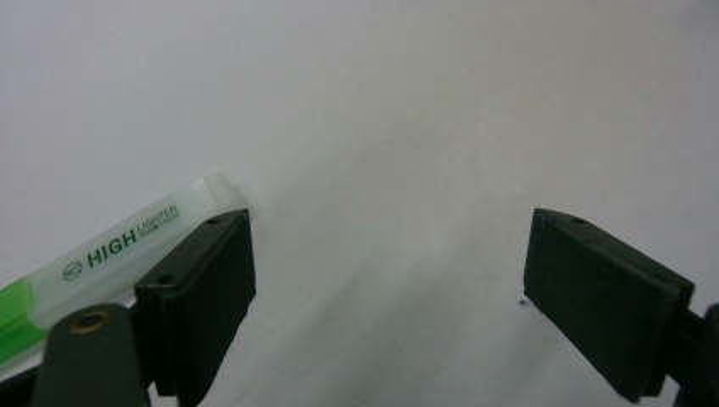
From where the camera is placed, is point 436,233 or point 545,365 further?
point 436,233

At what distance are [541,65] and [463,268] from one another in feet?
0.390

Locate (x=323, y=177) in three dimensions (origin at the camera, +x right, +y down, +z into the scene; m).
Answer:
(-0.016, -0.012, 0.165)

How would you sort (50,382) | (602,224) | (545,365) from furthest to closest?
(602,224) → (545,365) → (50,382)

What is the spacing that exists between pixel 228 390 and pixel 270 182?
0.278 ft

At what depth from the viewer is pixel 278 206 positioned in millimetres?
160

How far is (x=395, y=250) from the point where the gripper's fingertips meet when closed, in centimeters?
3.3

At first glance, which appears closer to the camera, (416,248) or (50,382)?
(50,382)

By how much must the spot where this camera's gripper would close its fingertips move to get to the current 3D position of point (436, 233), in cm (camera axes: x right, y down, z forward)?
(2.1, 0.4, 3.3)

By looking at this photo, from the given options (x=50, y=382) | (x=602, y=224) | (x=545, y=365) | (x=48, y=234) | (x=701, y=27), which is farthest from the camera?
(x=701, y=27)

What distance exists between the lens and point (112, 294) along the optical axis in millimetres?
146

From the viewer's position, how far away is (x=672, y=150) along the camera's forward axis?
153 mm

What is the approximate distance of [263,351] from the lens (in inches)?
5.14

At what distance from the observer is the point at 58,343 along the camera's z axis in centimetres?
5.6

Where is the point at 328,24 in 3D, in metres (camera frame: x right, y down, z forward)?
(-0.019, -0.107, 0.219)

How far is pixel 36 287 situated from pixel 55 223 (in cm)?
4.1

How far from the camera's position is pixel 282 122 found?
7.23 inches

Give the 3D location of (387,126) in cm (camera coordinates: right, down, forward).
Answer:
(1.3, -3.7, 17.6)

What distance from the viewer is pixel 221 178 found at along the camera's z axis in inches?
6.37

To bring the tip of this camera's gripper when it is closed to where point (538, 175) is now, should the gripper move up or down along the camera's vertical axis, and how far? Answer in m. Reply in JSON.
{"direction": "up", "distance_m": 0.019}

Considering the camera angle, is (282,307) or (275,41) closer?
(282,307)

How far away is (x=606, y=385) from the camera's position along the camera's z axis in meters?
0.115

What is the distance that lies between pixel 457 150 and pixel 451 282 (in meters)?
0.061

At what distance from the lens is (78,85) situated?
0.214 metres

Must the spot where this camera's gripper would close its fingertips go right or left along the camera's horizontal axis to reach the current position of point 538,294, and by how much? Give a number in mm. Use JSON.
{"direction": "right", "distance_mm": 36}

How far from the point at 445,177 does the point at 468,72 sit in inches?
2.61

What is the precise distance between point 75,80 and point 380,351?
23.4 centimetres
